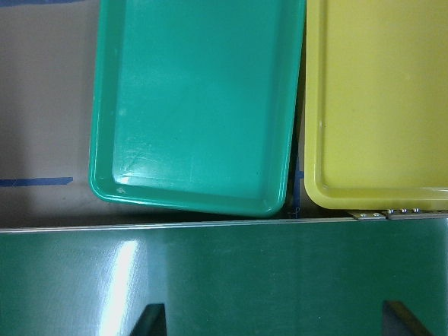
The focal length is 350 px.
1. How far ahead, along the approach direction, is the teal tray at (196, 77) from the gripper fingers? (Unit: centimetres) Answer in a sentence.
The approach depth from the fingertips to the teal tray at (196, 77) is about 31.8 cm.
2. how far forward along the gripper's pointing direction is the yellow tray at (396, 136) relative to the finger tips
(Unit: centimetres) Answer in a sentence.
Along the gripper's pointing direction, the yellow tray at (396, 136) lies ahead of the fingertips by 30.6 cm.
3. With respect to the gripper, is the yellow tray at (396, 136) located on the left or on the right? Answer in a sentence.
Measured against the claw, the yellow tray at (396, 136) lies right.
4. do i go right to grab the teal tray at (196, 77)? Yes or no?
no
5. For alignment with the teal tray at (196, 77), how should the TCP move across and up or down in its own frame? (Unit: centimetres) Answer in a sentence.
To line the gripper up with the teal tray at (196, 77) in its own frame, it should move 7.6 cm left and 15.9 cm up.
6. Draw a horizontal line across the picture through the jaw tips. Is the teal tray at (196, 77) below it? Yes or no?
No.
